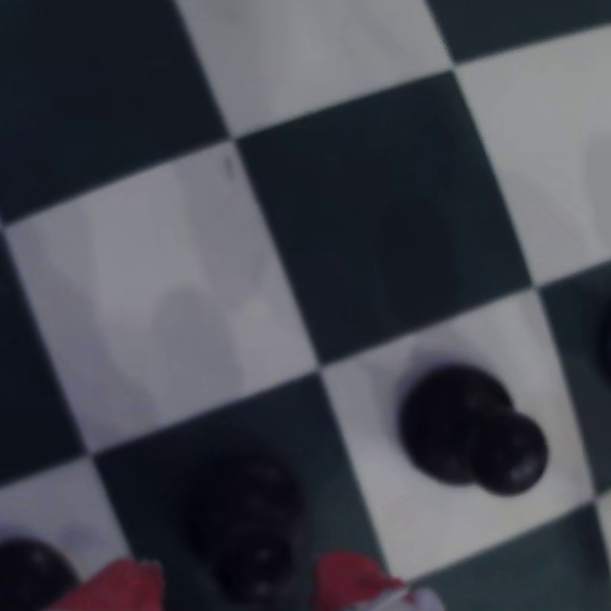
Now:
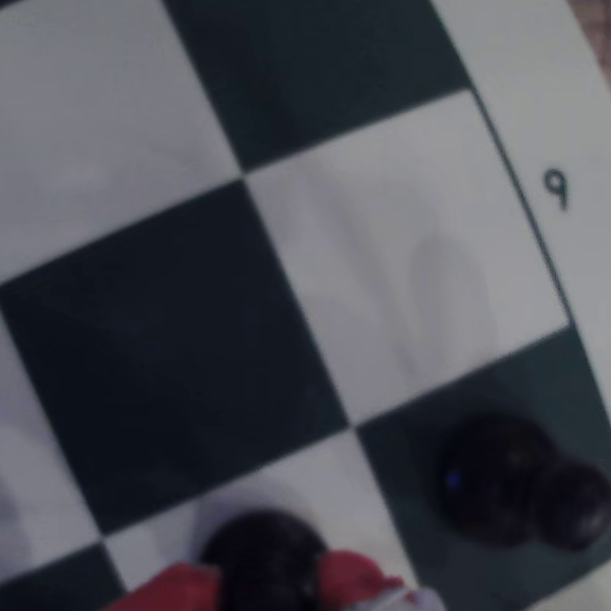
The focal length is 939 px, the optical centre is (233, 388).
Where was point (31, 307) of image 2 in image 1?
[269, 158]
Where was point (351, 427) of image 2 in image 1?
[534, 286]
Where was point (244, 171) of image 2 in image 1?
[455, 64]
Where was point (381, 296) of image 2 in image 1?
[561, 179]
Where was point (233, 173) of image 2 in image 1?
[445, 64]
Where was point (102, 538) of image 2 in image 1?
[319, 367]
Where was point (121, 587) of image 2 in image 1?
[330, 414]
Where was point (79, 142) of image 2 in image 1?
[316, 23]
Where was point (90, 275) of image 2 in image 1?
[323, 136]
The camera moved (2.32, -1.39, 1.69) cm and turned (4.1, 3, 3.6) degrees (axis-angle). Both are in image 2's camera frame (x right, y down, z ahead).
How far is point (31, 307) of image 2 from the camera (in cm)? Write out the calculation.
In image 1: (269, 158)
Lens distortion: too large to triangulate
Depth: about 12.2 cm
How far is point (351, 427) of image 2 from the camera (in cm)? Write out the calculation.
In image 1: (534, 286)
Lens distortion: too large to triangulate
Depth: about 12.7 cm
